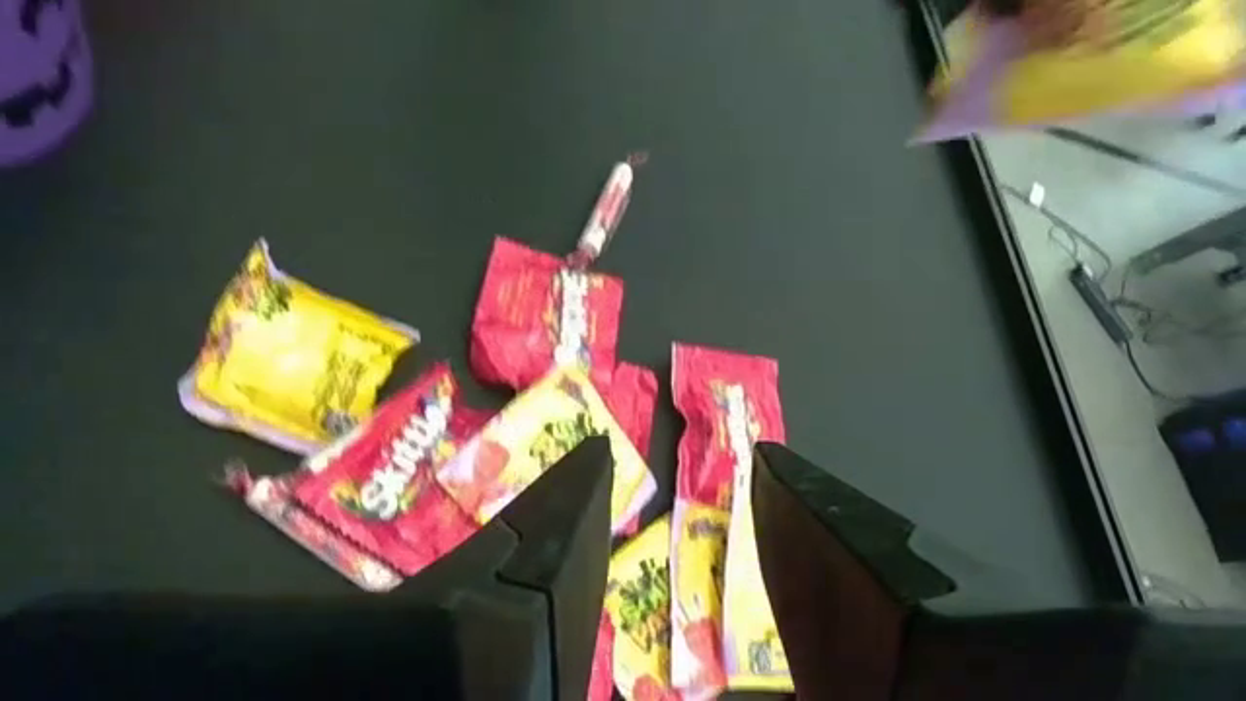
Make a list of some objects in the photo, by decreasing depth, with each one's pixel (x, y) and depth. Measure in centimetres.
- black power adapter: [1091, 293], 210.4 cm
- red skittles candy bag: [536, 312], 31.4 cm
- yellow candy packet: [697, 544], 29.9 cm
- yellow candy packet: [637, 589], 28.1 cm
- yellow candy packet: [563, 407], 27.9 cm
- yellow candy packet: [285, 363], 25.2 cm
- red skittles candy bag: [378, 489], 24.3 cm
- purple pumpkin bucket: [45, 57], 23.0 cm
- yellow candy packet: [1137, 53], 16.9 cm

